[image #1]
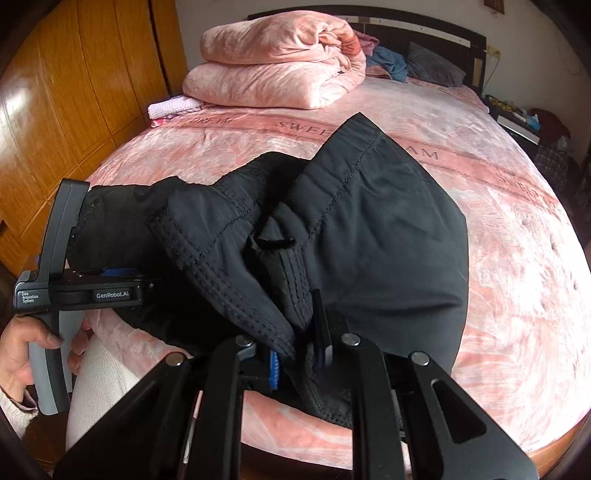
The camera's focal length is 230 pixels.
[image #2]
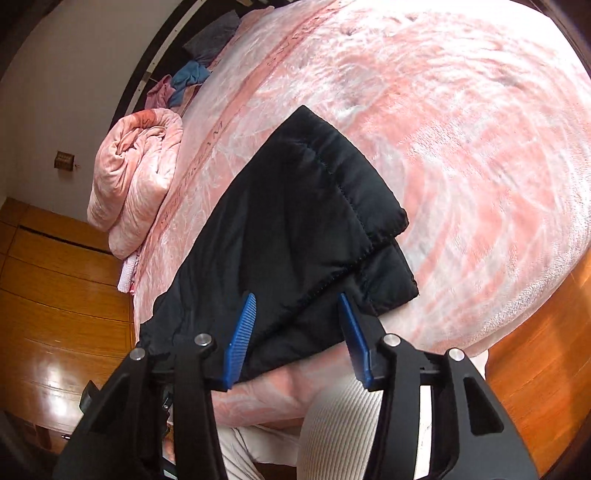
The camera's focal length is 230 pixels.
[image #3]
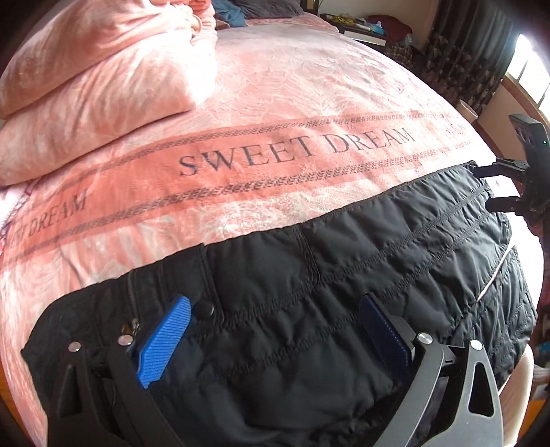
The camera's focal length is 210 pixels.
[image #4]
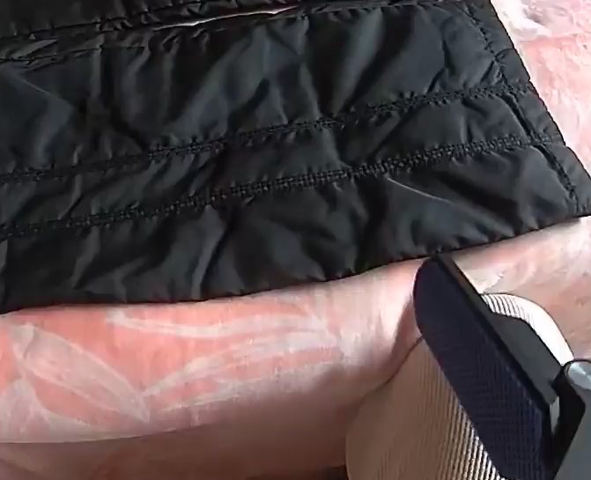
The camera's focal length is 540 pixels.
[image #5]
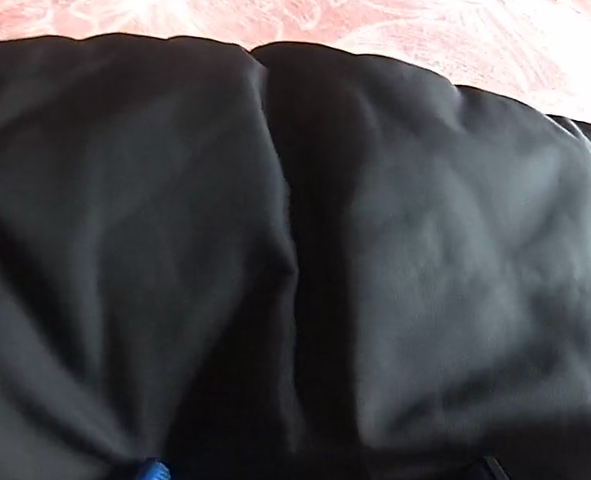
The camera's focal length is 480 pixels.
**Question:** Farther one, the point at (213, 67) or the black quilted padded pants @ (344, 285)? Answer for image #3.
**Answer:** the point at (213, 67)

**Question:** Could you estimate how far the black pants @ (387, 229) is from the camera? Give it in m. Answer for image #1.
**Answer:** approximately 0.156 m

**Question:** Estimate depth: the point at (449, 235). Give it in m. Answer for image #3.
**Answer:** approximately 0.193 m

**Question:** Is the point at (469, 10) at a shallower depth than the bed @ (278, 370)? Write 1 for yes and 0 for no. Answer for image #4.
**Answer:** 0

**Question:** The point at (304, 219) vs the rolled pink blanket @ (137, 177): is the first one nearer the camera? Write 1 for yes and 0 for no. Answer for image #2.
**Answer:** 1

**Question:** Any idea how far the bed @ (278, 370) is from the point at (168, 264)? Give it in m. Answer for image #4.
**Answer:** approximately 0.076 m

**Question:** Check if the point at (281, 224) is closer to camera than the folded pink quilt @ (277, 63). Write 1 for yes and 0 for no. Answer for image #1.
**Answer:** 1

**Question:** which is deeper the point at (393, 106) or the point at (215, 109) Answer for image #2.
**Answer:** the point at (215, 109)

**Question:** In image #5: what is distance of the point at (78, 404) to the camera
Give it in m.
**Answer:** approximately 0.088 m

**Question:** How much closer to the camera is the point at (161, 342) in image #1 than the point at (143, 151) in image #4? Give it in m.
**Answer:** 0.110 m

